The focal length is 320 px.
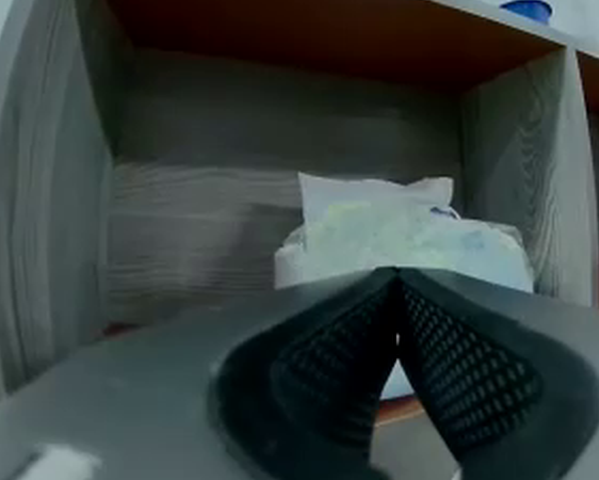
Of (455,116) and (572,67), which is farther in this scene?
(455,116)

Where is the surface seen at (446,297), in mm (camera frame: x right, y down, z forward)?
(40, 18, 89)

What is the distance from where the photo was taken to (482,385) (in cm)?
7.4

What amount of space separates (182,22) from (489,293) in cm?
21.6

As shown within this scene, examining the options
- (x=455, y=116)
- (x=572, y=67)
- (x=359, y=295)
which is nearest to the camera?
(x=359, y=295)

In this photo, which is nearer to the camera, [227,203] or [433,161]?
[227,203]

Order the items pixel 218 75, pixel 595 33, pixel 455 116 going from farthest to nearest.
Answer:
pixel 595 33 → pixel 455 116 → pixel 218 75

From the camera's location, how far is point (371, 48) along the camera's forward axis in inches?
7.39

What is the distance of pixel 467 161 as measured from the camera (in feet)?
0.904

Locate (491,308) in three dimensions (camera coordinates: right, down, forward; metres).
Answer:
(0.046, 0.020, 0.075)

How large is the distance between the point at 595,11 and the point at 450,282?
2.081ft

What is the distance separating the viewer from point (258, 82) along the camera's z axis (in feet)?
0.778

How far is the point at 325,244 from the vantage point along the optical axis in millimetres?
151

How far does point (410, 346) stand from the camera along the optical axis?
11.4cm

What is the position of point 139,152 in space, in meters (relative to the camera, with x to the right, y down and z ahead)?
(-0.118, -0.055, 0.231)

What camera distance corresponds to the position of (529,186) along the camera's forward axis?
203 millimetres

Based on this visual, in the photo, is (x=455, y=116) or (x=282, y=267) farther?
(x=455, y=116)

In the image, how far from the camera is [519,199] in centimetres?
21.6

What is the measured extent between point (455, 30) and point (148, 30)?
0.206 m

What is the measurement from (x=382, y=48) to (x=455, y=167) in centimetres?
15.1

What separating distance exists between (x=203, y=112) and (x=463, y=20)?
0.195 meters

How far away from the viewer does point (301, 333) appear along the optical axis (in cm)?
8.0

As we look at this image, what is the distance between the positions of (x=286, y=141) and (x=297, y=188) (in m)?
0.038
